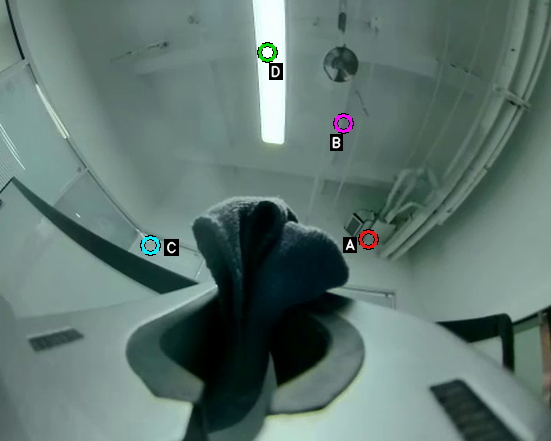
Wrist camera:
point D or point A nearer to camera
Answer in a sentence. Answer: Comparing how far point D and point A are from the camera, the nearer is point D.
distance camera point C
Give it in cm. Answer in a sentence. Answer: Along the camera's viewing axis, point C is 221 centimetres out.
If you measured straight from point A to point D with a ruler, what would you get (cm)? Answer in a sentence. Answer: The 3D distance between point A and point D comes to 234 centimetres.
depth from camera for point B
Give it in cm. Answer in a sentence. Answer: The z-distance from the camera to point B is 180 centimetres.
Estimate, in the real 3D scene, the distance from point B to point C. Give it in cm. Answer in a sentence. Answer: The real-world distance between point B and point C is approximately 299 centimetres.
